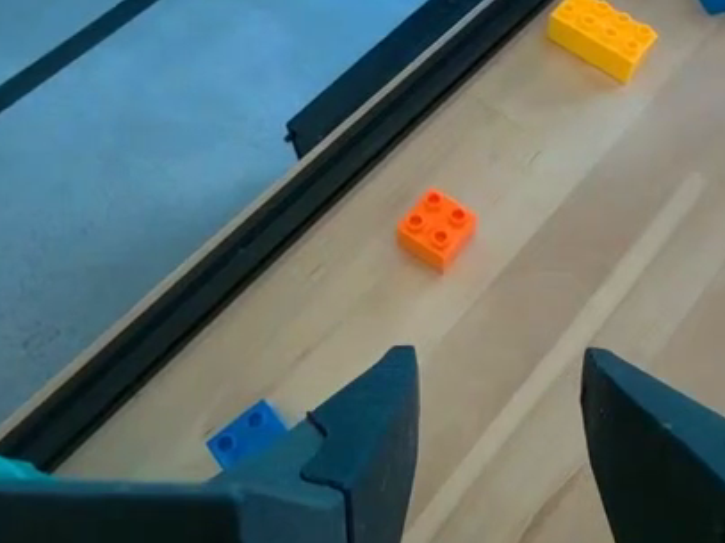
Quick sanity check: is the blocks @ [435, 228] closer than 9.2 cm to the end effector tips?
No.

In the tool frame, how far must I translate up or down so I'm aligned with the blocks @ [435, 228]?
2.7 cm down.

